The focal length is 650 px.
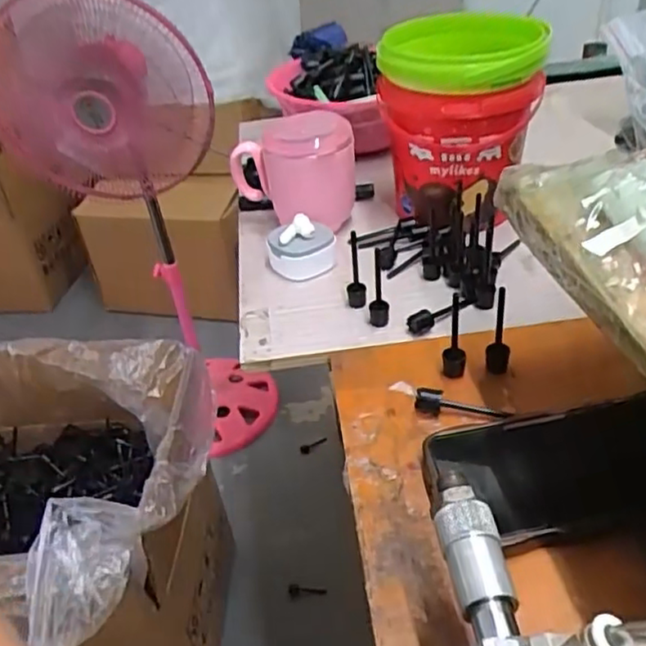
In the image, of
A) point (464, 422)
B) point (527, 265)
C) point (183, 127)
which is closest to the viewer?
point (464, 422)

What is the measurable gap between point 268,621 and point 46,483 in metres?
0.431

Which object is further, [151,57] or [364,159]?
[151,57]

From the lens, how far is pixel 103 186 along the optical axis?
1055mm

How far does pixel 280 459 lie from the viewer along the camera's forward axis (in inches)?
51.70

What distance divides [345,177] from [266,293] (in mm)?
131

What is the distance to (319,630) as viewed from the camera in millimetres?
1060

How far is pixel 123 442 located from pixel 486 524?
848 millimetres

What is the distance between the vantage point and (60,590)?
0.606m

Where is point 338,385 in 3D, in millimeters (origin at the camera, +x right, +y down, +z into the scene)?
(10, 42, 436)

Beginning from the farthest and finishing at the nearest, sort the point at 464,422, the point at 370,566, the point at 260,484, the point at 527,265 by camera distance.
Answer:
the point at 260,484 → the point at 527,265 → the point at 464,422 → the point at 370,566

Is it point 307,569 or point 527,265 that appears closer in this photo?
point 527,265

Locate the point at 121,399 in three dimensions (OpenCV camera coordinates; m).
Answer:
(-0.275, 0.104, 0.886)

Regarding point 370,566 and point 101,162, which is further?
point 101,162

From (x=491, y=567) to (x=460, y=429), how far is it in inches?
5.72

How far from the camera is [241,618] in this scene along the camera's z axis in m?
1.084

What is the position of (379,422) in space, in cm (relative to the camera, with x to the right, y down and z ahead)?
(3.5, 6.2, 40.2)

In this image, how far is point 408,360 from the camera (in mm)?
445

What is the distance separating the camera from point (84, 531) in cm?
63.6

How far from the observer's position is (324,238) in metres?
0.531

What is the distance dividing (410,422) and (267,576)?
32.48 inches

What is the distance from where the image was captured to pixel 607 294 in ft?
0.882

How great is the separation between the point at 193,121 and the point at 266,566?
0.768m
